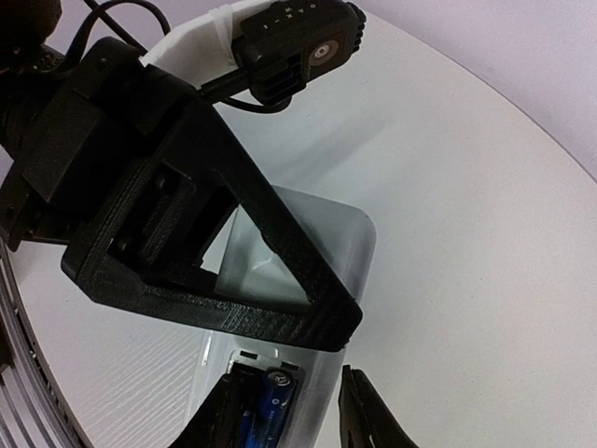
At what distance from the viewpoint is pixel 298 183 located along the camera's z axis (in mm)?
336

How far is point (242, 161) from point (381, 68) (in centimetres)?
42.0

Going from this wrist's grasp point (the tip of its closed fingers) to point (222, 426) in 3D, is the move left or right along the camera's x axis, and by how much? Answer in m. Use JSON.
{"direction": "left", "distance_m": 0.017}

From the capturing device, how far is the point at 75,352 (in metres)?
0.260

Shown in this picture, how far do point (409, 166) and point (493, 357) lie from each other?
22.5 centimetres

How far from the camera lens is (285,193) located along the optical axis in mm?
106

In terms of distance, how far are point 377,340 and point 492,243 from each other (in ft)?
0.552

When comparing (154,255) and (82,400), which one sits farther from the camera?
(82,400)

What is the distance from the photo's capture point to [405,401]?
24.2 cm

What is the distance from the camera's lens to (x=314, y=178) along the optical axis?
33.8cm

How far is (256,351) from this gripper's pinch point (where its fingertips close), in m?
0.016

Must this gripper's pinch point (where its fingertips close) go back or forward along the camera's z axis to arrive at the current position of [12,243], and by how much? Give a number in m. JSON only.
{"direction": "back", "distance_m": 0.031}

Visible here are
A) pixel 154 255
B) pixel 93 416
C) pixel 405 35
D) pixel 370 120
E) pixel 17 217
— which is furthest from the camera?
pixel 405 35

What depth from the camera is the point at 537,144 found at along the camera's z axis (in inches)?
14.38

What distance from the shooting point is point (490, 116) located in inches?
15.13

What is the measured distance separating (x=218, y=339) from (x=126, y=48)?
9.0 cm

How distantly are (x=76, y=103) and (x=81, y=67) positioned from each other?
0.010 metres

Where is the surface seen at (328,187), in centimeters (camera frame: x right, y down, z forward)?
(3.9, -3.9, 33.4)

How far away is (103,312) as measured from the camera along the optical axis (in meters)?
0.279

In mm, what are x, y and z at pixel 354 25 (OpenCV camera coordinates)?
(26, -82, 113)

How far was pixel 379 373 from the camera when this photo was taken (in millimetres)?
255

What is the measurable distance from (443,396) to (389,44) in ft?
1.626

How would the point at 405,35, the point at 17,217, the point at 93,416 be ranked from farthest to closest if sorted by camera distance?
the point at 405,35 > the point at 93,416 > the point at 17,217

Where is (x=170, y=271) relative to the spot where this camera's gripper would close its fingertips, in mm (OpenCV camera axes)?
(-38, -37, 3)

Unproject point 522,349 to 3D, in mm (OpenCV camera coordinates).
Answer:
(237, 128, 253)

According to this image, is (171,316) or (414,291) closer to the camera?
(171,316)

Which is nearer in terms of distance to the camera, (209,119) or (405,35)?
(209,119)
